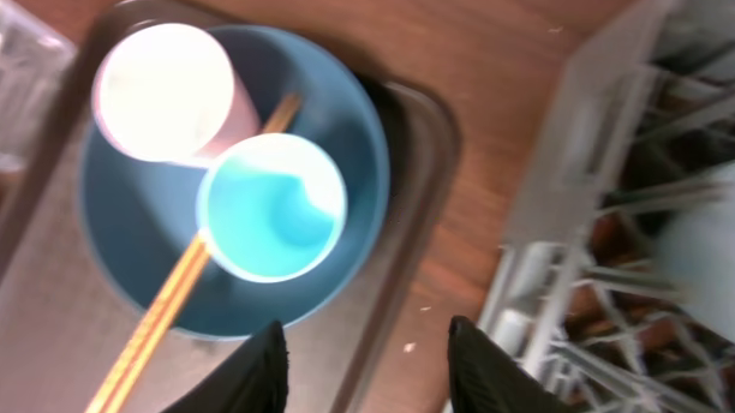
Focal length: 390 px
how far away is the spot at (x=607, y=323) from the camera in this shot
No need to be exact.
10 inches
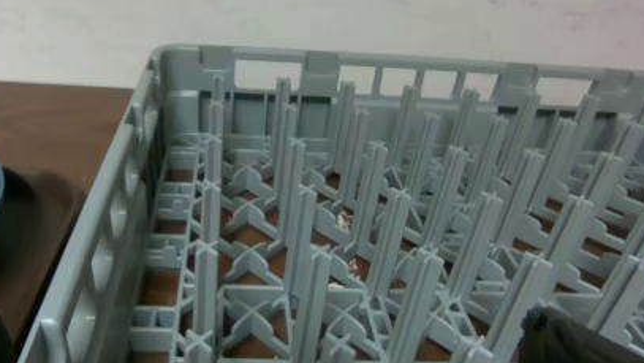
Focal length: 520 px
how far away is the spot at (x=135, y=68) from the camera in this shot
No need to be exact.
23 inches
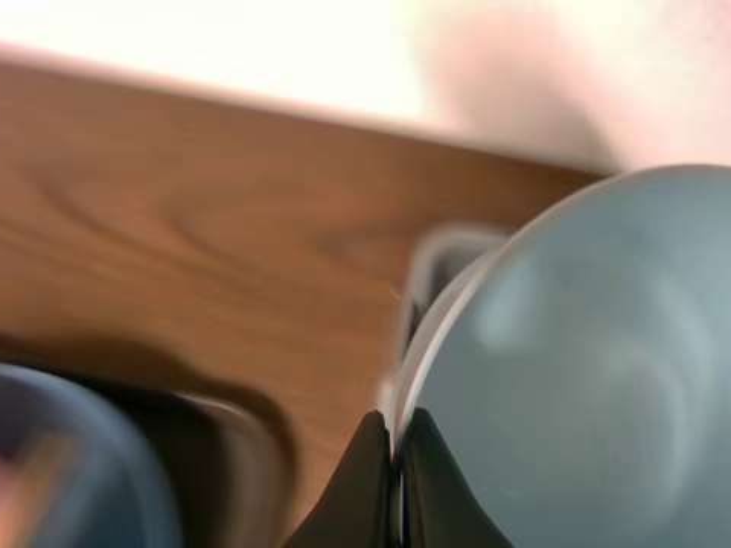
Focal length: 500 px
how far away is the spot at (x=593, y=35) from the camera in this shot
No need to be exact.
10 inches
